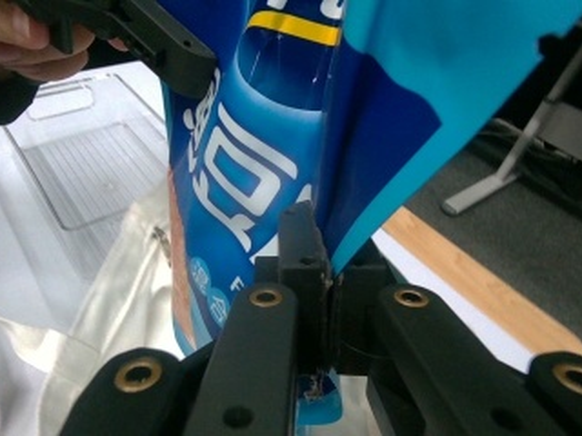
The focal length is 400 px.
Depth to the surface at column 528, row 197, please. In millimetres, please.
Roughly 1689 millimetres
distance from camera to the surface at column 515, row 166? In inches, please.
Roughly 65.2 inches
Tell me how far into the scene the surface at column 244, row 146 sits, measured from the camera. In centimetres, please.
Roughly 14.2 centimetres
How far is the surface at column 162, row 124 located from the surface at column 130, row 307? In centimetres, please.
Roughly 38.6 centimetres
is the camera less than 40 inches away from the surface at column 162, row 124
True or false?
True
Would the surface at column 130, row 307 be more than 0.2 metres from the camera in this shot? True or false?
True
